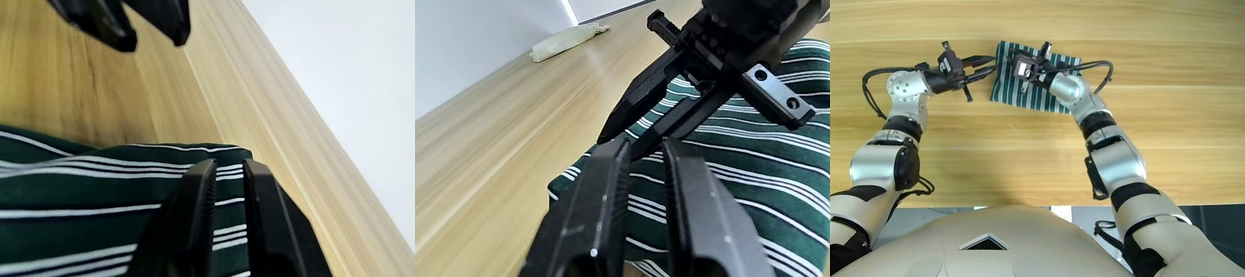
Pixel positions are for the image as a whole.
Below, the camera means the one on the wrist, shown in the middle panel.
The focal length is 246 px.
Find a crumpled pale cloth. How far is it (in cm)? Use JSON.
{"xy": [567, 39], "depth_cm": 64.6}
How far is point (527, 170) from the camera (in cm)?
26.0
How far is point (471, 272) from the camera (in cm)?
17.9
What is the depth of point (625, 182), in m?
0.078
